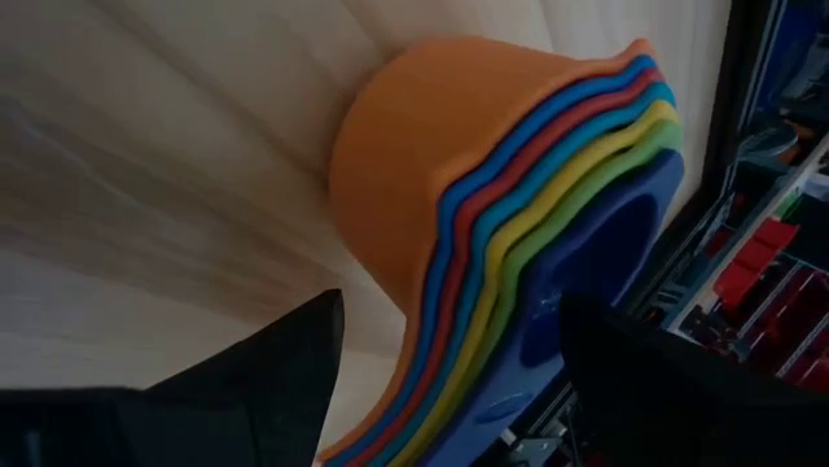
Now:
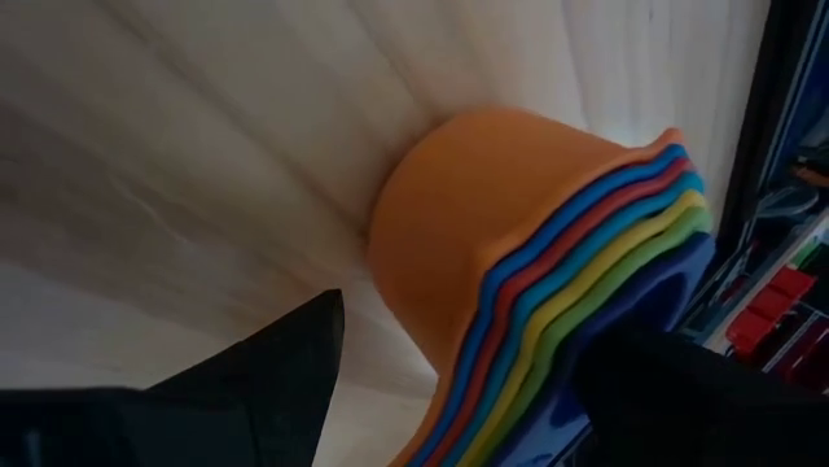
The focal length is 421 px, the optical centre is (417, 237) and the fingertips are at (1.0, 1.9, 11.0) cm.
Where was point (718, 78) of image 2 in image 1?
[693, 12]
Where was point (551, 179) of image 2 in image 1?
[508, 97]
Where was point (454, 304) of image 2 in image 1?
[414, 238]
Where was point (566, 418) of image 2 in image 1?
[539, 357]
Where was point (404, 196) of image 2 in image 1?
[359, 131]
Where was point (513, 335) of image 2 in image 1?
[476, 262]
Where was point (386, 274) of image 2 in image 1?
[346, 218]
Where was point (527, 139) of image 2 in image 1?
[485, 61]
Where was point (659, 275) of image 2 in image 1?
[626, 195]
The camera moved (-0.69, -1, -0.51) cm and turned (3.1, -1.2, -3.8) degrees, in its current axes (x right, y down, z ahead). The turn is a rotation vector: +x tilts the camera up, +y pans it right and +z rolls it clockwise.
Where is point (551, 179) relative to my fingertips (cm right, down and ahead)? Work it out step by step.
In image 1: (508, 97)
Lens distortion: small
With the camera's turn undone = (508, 97) rotated by (-3.1, 1.2, 3.8) degrees = (524, 128)
Parallax in y = 128 - 179 = -51 px
Pixels from centre = 128 - 237 = -109 px
Depth = (focal length · move down - pixels from centre · move ahead) / parallax = (421 · (-1) - (-109) · (-0.51)) / (-51) = (-421 - 55.59) / (-51) = -476.59 / (-51) = 9.3 cm
Right of the camera = (x - centre x) · depth / focal length = (551 - 417) · 9.3 / 421 = 3.0 cm
Down from the camera = (y - centre y) · depth / focal length = (179 - 237) · 9.3 / 421 = -1.3 cm
Offset = (right, down, depth) - fingertips = (3.0, -1.3, 9.3) - (1.0, 1.9, 11.0) = (2.0, -3.2, -1.7) cm
Between the fingers? no
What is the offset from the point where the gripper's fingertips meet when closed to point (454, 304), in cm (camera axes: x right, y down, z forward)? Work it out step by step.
In image 1: (414, 238)
Lens distortion: small
With the camera's turn undone = (414, 238) rotated by (-3.1, 1.2, 3.8) degrees = (422, 261)
Parallax in y = 261 - 304 = -43 px
Pixels from centre = 261 - 237 = 24 px
Depth = (focal length · move down - pixels from centre · move ahead) / parallax = (421 · (-1) - 24 · (-0.51)) / (-43) = (-421 - (-12.24)) / (-43) = -408.76 / (-43) = 9.5 cm
Right of the camera = (x - centre x) · depth / focal length = (454 - 417) · 9.5 / 421 = 0.8 cm
Down from the camera = (y - centre y) · depth / focal length = (304 - 237) · 9.5 / 421 = 1.5 cm
Offset = (right, down, depth) - fingertips = (0.8, 1.5, 9.5) - (1.0, 1.9, 11.0) = (-0.2, -0.4, -1.5) cm
Between the fingers? yes
